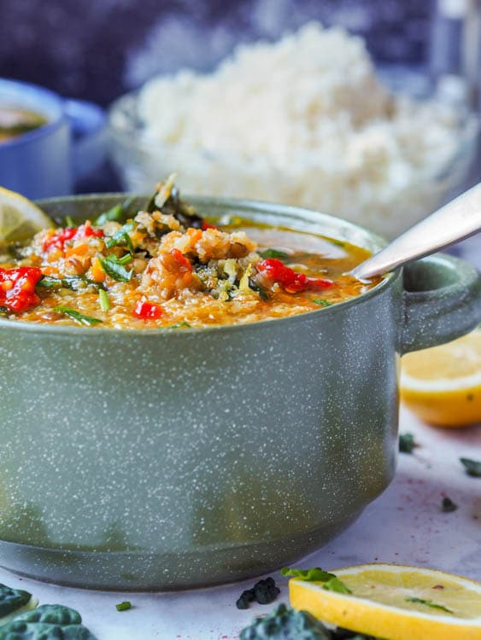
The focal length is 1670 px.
(1) longest dimension the white rice near [302, 130]
Answer in a sentence.
Solution: Along its longest axis, the white rice near [302, 130] measures 14.9 cm.
(2) Can you estimate how long the red bell pepper piece near [290, 276] is? Answer in a sentence.
Solution: The true length of the red bell pepper piece near [290, 276], not its pixel size, is 2.2 cm.
(3) Tell me how far into the scene the white rice near [302, 130] sits, measured from the camera. Answer in a sentence.
Solution: Measured from the camera, the white rice near [302, 130] is 77.8 cm away.
